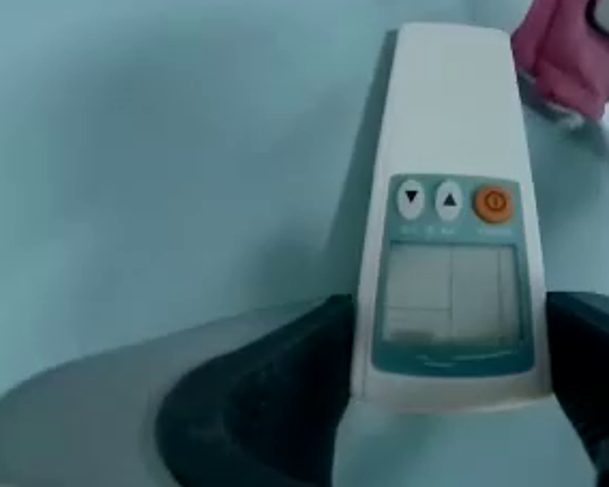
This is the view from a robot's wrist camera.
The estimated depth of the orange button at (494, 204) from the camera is 8.6 cm.
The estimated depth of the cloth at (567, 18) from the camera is 9.8 cm.
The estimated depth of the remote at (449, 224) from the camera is 9.1 cm.
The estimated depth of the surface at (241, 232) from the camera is 11.9 cm.
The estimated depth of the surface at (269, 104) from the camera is 12.8 cm.
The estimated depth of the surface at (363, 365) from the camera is 9.6 cm.
